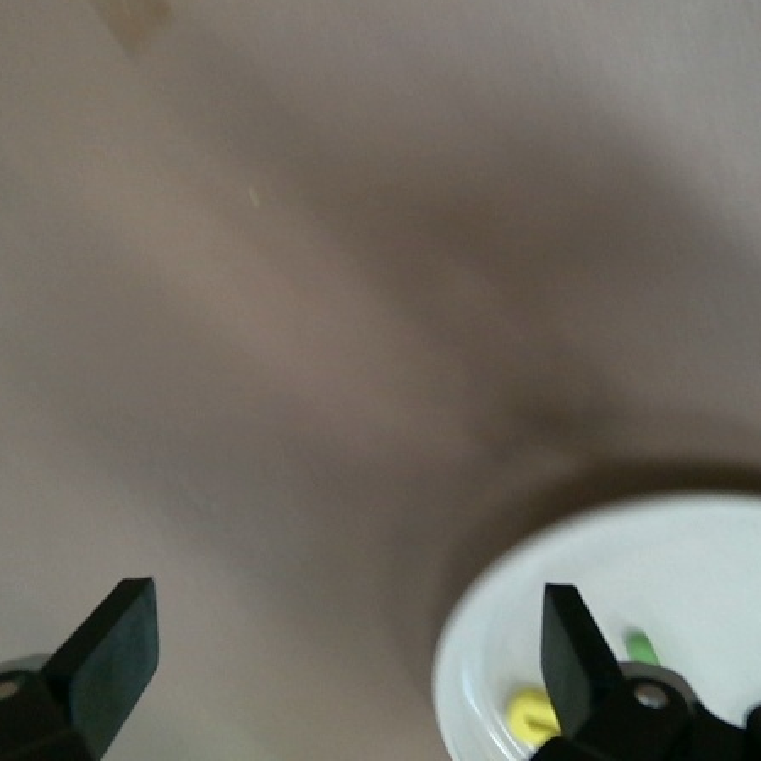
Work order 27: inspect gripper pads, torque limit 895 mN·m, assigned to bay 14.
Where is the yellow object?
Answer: The yellow object is on the white plate.
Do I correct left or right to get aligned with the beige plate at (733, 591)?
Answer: Right.
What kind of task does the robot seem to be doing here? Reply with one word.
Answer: Manipulation
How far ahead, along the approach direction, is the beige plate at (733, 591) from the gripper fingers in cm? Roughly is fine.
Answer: About 6 cm.
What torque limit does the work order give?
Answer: The work order gives a torque limit of 895 mN·m.
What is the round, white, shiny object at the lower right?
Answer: It looks like a white plate or shallow dish.
